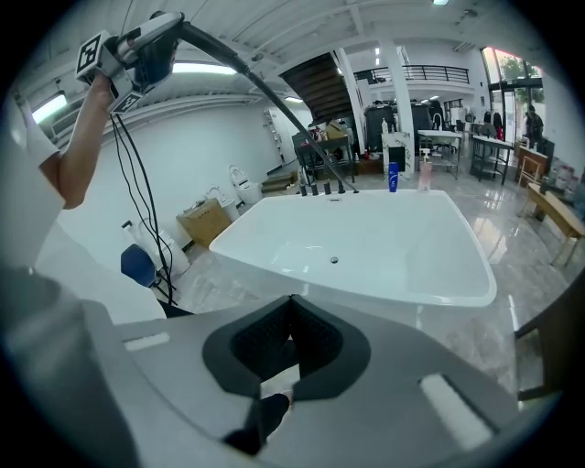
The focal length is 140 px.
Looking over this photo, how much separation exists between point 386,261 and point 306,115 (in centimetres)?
751.7

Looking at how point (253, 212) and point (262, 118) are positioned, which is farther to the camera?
point (262, 118)

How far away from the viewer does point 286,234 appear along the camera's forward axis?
1.390 meters

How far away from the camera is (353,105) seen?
205.6cm

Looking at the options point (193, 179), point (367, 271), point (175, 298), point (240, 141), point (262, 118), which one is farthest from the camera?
point (262, 118)

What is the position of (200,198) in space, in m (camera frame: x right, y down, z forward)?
(-1.982, -0.754, 2.588)

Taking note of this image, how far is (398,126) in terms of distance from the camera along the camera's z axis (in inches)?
73.41

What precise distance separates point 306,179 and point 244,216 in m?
2.221

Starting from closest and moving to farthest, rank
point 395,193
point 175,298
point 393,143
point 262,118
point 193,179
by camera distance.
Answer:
point 395,193 < point 175,298 < point 393,143 < point 193,179 < point 262,118

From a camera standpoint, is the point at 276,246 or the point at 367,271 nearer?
the point at 367,271

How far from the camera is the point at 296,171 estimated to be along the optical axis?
3.484 meters

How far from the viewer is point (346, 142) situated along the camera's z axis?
80.51 inches

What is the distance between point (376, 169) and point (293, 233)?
2.450 meters

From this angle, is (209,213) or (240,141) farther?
(240,141)

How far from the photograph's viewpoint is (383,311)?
0.405 metres

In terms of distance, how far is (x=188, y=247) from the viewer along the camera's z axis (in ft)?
8.020

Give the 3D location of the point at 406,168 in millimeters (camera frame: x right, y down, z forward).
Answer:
(1951, -1094, 1812)

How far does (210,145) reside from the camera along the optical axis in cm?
255.9

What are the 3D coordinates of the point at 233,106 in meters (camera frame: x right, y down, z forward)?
(-1.618, -3.477, 2.781)

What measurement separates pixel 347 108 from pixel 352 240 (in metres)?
4.534

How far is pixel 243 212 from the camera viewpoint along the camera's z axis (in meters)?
3.073

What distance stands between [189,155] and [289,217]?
9.066ft

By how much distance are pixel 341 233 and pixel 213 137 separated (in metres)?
3.515
